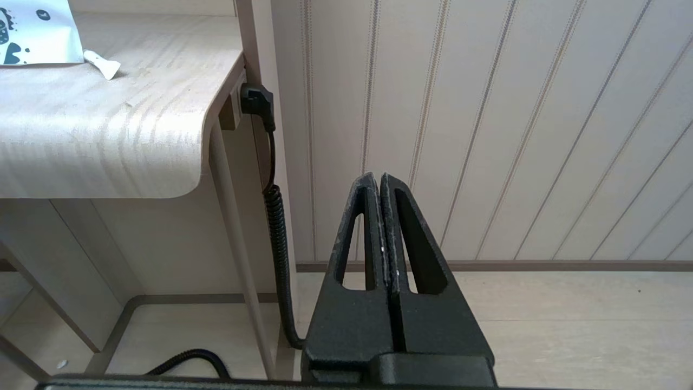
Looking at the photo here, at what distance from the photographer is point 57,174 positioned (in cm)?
29.5

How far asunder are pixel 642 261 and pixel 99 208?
1630mm

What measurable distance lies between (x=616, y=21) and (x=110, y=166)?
0.829 meters

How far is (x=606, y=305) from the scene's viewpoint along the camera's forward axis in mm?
1001

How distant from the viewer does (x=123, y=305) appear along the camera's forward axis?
1187 mm

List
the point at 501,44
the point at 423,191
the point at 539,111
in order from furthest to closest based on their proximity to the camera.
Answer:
the point at 423,191, the point at 539,111, the point at 501,44

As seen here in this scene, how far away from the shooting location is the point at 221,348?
1.113 metres

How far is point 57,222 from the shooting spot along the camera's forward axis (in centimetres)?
87.2

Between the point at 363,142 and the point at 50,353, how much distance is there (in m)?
1.158

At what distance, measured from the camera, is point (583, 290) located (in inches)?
40.79

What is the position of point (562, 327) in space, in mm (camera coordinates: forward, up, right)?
(948, -359, 591)

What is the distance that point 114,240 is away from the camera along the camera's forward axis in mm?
998

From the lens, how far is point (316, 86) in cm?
74.4

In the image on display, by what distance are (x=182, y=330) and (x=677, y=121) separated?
148.2 cm

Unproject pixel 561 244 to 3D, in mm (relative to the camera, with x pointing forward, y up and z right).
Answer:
(1074, -147, 663)

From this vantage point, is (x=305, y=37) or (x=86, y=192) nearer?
(x=86, y=192)

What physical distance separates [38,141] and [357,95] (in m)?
0.573

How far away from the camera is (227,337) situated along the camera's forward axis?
44.85 inches

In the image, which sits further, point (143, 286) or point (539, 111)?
point (143, 286)

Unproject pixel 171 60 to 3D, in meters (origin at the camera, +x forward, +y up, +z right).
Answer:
(0.413, 0.163, -0.211)

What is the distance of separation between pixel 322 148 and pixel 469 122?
34.9cm

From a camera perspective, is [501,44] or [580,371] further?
[580,371]

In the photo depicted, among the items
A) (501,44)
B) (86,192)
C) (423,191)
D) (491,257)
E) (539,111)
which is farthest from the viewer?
(491,257)
